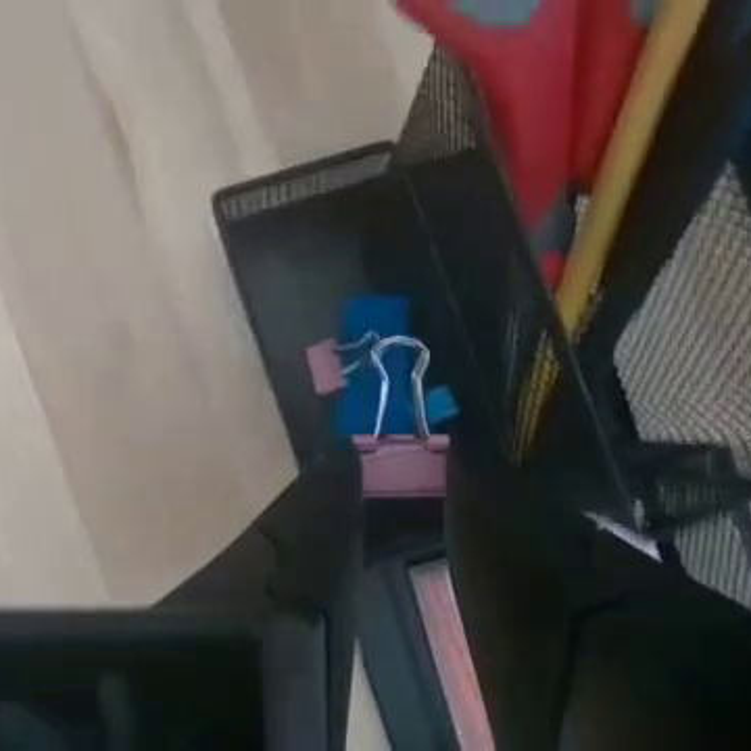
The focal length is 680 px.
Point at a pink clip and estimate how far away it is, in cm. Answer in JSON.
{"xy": [322, 353], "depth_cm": 20.6}
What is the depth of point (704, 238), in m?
0.225
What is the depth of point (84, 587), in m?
0.200
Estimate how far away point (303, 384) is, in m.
0.205
